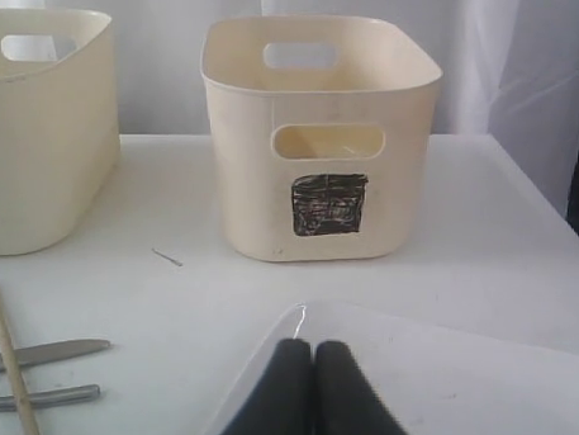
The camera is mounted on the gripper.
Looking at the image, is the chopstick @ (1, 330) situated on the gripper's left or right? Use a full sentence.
Relative to my fingers, the chopstick @ (1, 330) is on my left.
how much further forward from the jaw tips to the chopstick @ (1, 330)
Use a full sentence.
Depth-wise, along the approach, the chopstick @ (1, 330) lies in front of the fingers by 24 cm.
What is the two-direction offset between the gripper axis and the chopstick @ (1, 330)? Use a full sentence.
The in-plane displacement from the gripper axis to the chopstick @ (1, 330) amounts to 19 cm left and 13 cm down.
